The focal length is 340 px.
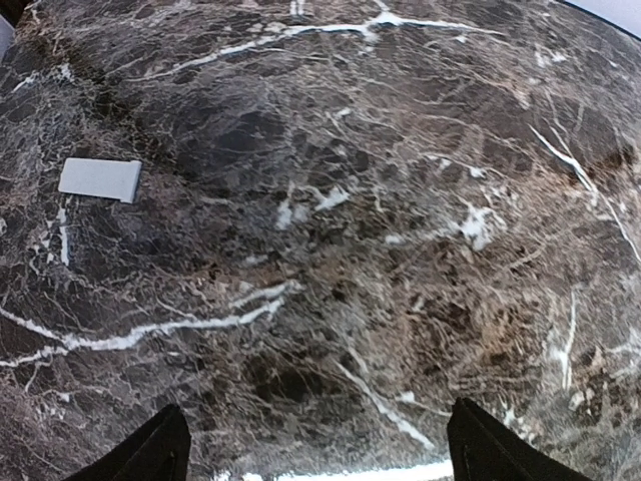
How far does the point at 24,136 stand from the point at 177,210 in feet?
0.519

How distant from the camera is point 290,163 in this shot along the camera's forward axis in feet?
0.647

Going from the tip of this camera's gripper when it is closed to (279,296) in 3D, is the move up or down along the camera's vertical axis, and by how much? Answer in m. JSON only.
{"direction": "up", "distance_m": 0.024}

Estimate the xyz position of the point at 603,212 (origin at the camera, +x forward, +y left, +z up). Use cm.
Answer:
(20.4, -23.1, 2.3)

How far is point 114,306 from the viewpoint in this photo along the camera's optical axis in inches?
7.19

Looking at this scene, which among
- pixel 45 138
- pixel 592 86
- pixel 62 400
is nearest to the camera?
pixel 62 400

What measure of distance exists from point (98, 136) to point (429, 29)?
0.821 ft

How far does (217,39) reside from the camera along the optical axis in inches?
8.15

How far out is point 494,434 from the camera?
0.067 metres

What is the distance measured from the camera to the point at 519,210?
0.655 ft

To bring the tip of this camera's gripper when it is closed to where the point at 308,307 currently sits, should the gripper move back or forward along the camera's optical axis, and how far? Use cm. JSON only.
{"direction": "forward", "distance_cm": 9.5}

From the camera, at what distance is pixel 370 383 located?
0.183 m

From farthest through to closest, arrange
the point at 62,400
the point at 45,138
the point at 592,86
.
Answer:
the point at 592,86
the point at 45,138
the point at 62,400

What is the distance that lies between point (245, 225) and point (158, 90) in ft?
0.374

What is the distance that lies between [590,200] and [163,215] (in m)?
0.304

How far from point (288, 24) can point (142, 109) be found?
117 mm

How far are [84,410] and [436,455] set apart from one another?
0.229 metres

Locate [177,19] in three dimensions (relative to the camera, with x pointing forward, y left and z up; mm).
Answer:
(209, 101, 168)

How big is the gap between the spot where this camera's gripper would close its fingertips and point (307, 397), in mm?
95

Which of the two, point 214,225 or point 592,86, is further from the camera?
point 592,86

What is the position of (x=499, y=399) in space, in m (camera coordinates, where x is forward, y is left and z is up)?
(0.184, -0.121, -0.102)

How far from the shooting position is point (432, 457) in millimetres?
178

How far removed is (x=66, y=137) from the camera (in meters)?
0.195

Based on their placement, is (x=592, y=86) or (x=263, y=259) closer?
(x=263, y=259)

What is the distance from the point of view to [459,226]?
0.644 ft

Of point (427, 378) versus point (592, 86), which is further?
point (592, 86)

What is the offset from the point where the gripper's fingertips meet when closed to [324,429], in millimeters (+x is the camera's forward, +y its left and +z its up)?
(86, -4, -54)
